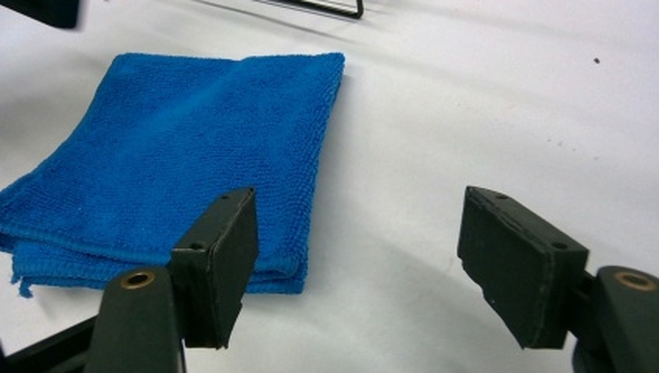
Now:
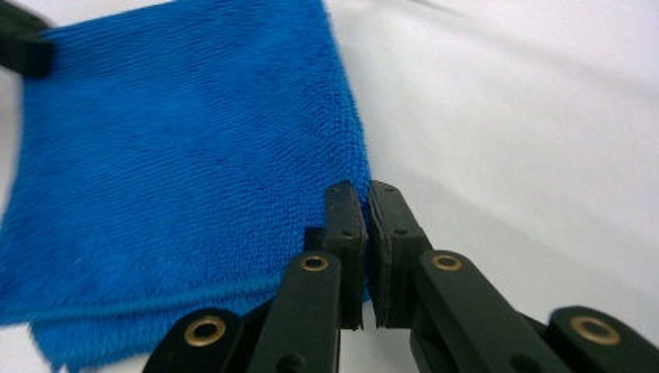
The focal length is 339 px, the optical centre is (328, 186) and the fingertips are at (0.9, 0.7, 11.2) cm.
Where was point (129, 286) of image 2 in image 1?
[106, 237]
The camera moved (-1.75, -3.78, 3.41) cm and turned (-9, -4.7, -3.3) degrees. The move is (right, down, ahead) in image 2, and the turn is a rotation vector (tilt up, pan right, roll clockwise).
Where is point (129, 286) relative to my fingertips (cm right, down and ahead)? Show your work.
Same point in image 1: (106, 237)
Lens distortion: small
With the camera's turn undone = (106, 237) rotated by (9, 4.7, 3.3) degrees = (144, 171)
Parallax in y = 171 - 286 = -115 px
Pixels from centre = 171 - 186 = -15 px
Depth = (focal length × move down - pixels from centre × move ahead) / parallax = (339 × (-3.78) - (-15) × 3.41) / (-115) = (-1281.42 - (-51.15)) / (-115) = -1230.27 / (-115) = 10.7 cm
Right of the camera = (x - centre x) × depth / focal length = (129 - 328) × 10.7 / 339 = -6.3 cm
Down from the camera = (y - centre y) × depth / focal length = (286 - 186) × 10.7 / 339 = 3.2 cm
From the fingertips = (right, down, depth) - fingertips = (-6.3, 3.2, 10.7) - (0.9, 0.7, 11.2) = (-7.2, 2.5, -0.5) cm
If I closed now, would that point be between the fingertips? no
